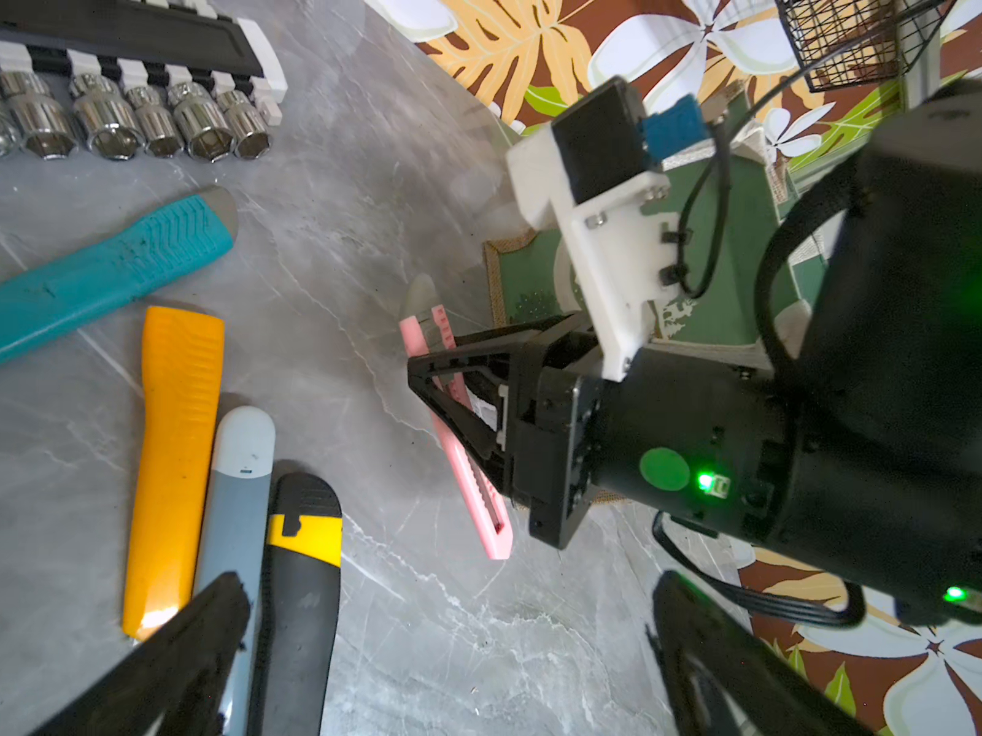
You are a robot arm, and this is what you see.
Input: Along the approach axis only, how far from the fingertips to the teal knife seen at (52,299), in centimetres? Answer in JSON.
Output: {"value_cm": 10.7}
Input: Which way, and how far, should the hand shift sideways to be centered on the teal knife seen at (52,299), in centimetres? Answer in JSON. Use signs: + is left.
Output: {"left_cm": 16.9}
